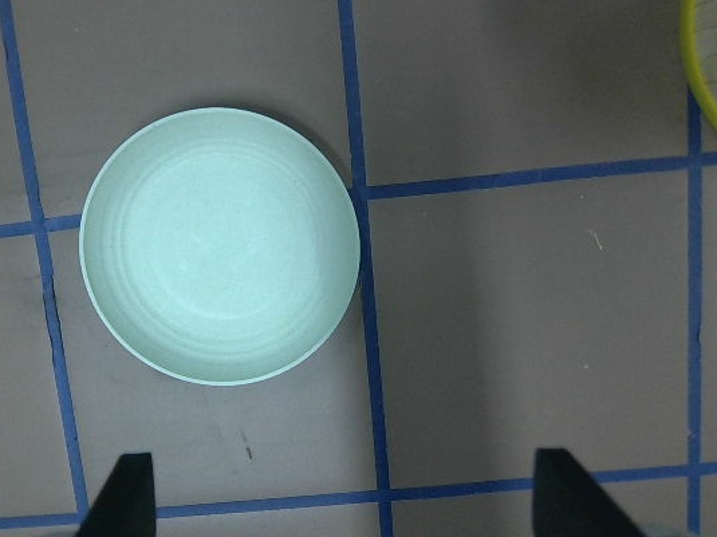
Distance from the fingertips to the pale green plate at pixel (217, 244): 31.9 centimeters.
